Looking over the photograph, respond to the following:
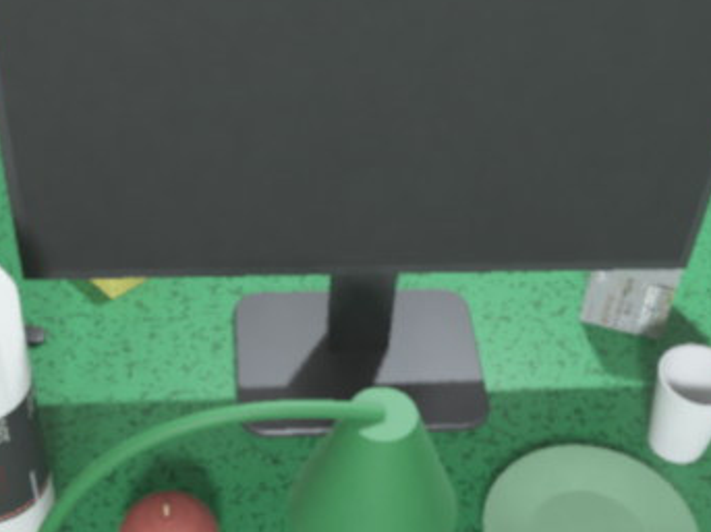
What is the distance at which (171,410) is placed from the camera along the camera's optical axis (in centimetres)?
109.5

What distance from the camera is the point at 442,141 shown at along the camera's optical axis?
3.201 feet

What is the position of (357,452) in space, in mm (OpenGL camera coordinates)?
(1, -106, -723)

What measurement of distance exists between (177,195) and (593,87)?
1.069ft

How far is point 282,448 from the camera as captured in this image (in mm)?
1073

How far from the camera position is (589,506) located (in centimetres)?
104.3

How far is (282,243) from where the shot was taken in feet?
3.39

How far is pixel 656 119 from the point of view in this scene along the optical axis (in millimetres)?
979

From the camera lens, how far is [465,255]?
106.1 centimetres

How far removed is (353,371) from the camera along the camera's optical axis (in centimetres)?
112.7

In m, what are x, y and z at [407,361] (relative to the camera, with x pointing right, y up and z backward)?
(0.047, -0.086, -1.140)

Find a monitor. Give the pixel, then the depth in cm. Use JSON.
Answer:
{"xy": [363, 94], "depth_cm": 93.9}

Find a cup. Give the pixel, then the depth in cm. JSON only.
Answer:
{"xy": [695, 381], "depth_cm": 109.1}
